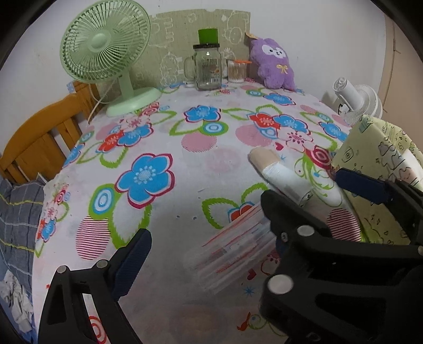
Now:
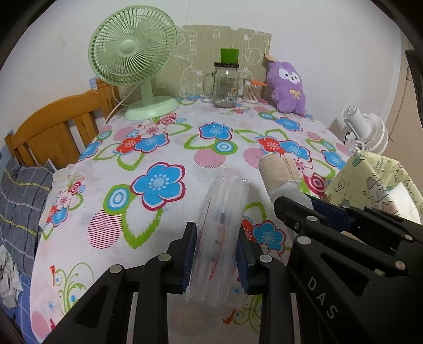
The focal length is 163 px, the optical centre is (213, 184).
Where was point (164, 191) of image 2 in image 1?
[151, 184]
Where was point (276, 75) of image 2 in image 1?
[260, 52]
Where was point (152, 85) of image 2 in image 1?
[131, 78]
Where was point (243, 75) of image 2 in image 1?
[225, 55]
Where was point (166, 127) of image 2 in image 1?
[150, 117]
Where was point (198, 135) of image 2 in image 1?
[184, 120]
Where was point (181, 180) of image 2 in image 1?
[169, 169]
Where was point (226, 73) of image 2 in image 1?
[207, 54]
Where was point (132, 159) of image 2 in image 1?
[115, 156]
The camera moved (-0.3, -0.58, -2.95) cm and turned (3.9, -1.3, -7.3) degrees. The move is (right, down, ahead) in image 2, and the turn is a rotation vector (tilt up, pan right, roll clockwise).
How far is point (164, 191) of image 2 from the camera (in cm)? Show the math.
Same point in image 1: (151, 184)
Lens distortion: small
Corrected for the turn = (151, 184) rotated by (-3.9, 1.3, 7.3) degrees = (155, 187)
Parallax in x = 155 − 164 = -9 px, too small to triangulate
Depth ≈ 22.0 cm
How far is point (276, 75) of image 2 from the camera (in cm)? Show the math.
Same point in image 1: (260, 52)
Lens distortion: too large to triangulate
Depth ≈ 42.9 cm
